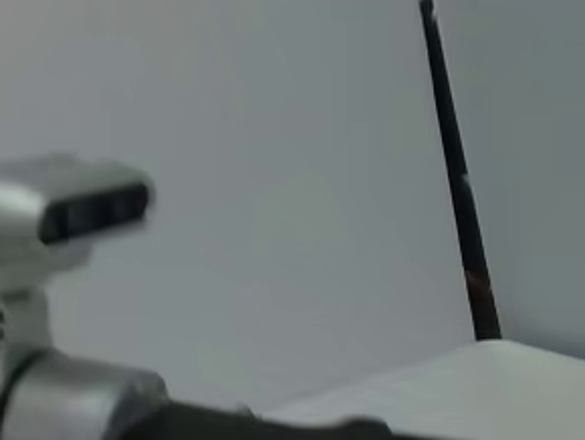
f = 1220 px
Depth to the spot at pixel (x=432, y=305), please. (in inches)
~38.2 inches
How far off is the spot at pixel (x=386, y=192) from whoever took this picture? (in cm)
~94.2 centimeters
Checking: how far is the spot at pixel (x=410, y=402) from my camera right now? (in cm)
~87.4 centimeters
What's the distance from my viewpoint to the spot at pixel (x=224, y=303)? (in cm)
~90.1 centimeters
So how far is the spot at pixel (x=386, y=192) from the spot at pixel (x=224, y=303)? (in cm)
~15.3 centimeters
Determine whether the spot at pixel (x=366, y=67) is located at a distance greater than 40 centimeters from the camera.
yes
